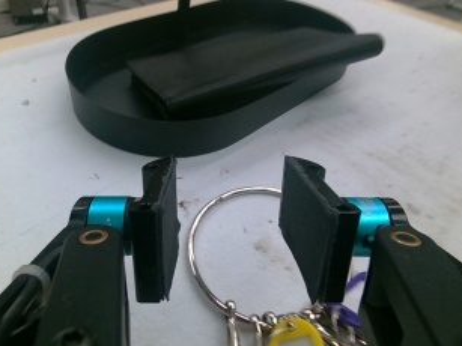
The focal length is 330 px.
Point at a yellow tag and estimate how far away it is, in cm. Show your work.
Pixel: (295, 342)
Opposite edges: (270, 339), (321, 339)
Size in pixels = 321 - 270 = 51 px
True size ~ 2.0 cm
Distance = focal length * true size / size in pixels = 330 * 2.0 / 51 = 12.9 cm
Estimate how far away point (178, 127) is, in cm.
20.1
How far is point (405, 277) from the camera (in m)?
0.061
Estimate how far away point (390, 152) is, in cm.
24.5
